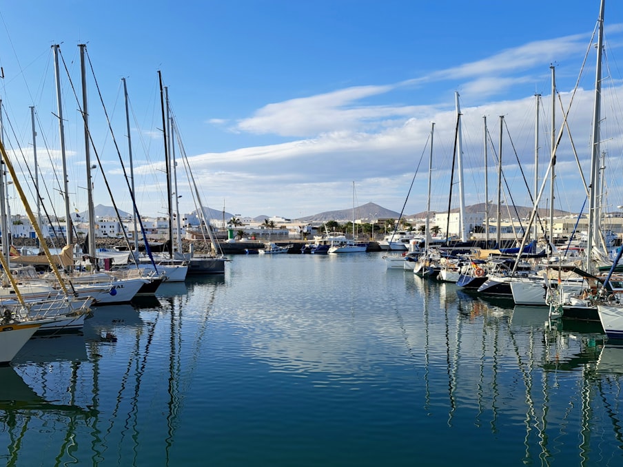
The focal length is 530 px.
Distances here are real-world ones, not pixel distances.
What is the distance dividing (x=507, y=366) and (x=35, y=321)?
18006 millimetres

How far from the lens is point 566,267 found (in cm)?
3018

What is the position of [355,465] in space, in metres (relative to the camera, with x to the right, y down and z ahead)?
(1.02, 5.35, 12.27)

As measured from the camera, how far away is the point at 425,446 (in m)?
13.4

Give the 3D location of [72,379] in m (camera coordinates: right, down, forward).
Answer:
(-8.68, 5.28, 19.22)

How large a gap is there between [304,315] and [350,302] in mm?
7293

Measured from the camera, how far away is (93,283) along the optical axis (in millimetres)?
33980

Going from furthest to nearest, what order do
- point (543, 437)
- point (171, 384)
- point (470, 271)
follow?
point (470, 271) > point (171, 384) > point (543, 437)

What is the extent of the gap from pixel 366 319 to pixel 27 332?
1849 centimetres

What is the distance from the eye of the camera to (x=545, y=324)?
30.3 m

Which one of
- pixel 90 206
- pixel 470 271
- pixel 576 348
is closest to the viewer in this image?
pixel 576 348

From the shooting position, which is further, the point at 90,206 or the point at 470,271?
the point at 470,271

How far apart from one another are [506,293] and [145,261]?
35.4m

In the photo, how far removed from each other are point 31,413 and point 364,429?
32.7 ft

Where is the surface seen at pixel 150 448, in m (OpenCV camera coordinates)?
(-4.03, 5.40, 13.32)

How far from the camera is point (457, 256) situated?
204 feet

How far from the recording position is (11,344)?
19.7 metres

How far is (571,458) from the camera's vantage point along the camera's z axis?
42.0ft

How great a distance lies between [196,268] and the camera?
2502 inches

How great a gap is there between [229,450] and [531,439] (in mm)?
7739

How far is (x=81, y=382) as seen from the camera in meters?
18.8

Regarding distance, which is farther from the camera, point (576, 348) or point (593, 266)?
point (593, 266)

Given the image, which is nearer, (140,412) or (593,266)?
(140,412)
